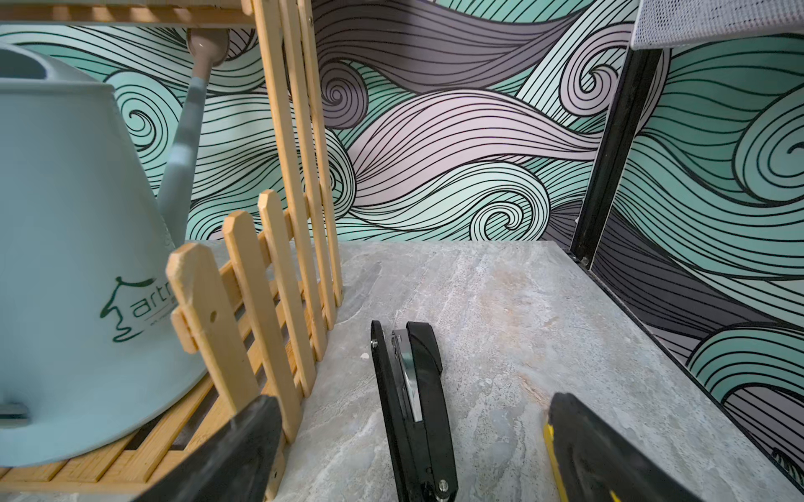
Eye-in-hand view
Q: Please find the distance between the black stapler seen at column 411, row 391 and the gripper's fingertips.
a: 0.139 m b: 0.095 m c: 0.202 m
A: a
